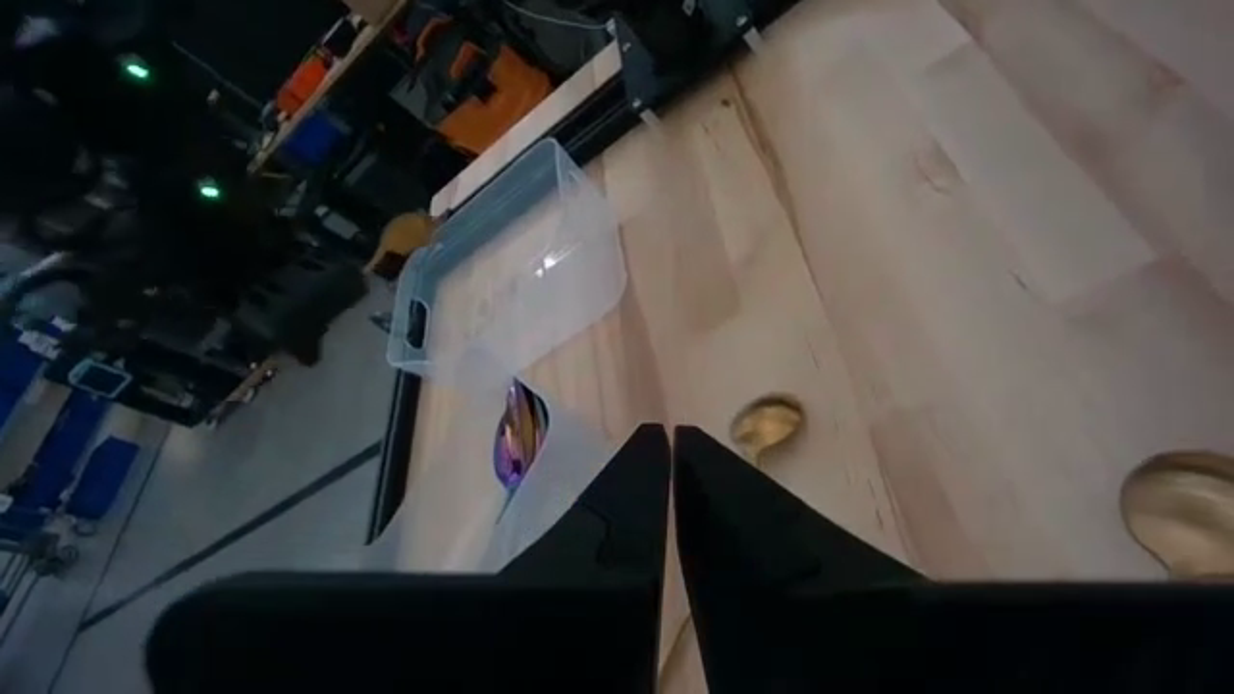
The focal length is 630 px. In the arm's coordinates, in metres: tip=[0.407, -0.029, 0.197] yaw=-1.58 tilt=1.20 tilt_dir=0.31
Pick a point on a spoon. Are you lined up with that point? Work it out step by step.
Spoon: pixel (1177, 500)
Where the gripper would land if lowered straight down: (996, 693)
Offset right in the picture ~ 0.078 m
Offset up in the picture ~ 0.042 m
Picture right, in the arm's axes = (cos(yaw), sin(yaw)) = (cos(-1.58), sin(-1.58)) = (-0.009, -1.000)
Picture up, in the arm's axes = (-sin(yaw), cos(yaw)) = (1.000, -0.009)
Move = offset right * picture right + offset up * picture up = 0.078 * (-0.009, -1.000) + 0.042 * (1.000, -0.009) = (0.041, -0.078) m
New position = tip + move = (0.407, -0.029) + (0.041, -0.078) = (0.448, -0.107) m
Distance to move = sqrt(0.041**2 + (-0.078)**2) = 0.088 m
Lined up (within 0.02 m)? 0.088 >= 0.02, so no
